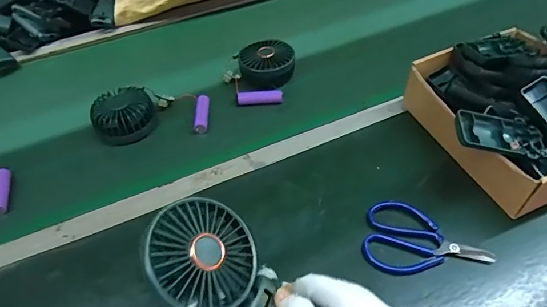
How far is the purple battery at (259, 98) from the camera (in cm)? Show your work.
Opposite edges: (236, 98), (283, 96)
True size ≈ 7.0 cm
Size in the image = √((283 - 236)² + (98 - 96)²) = 47 px
Focal length ≈ 410 px
Distance from the camera = focal length × true size / size in the image = 410 × 7.0 / 47 = 61.1 cm
